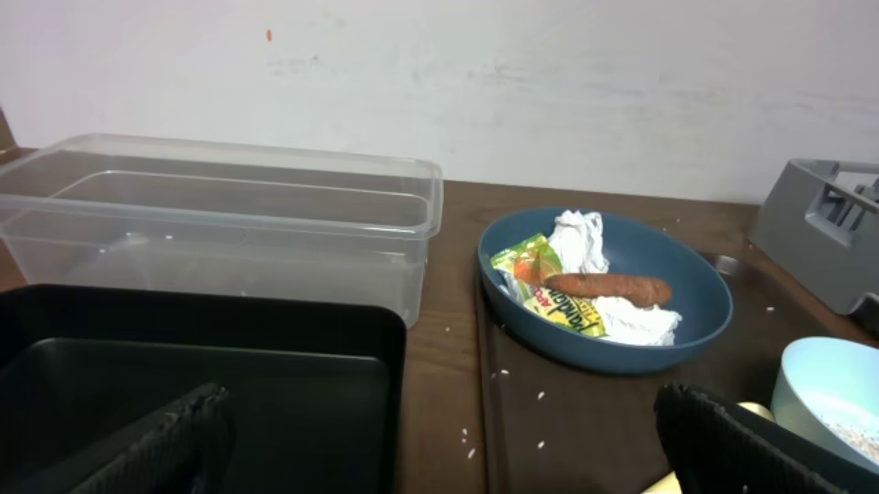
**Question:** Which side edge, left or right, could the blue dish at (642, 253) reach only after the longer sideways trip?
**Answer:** left

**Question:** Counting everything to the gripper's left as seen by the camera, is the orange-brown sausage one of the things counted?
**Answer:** no

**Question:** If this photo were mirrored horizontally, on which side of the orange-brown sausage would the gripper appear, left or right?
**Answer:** right

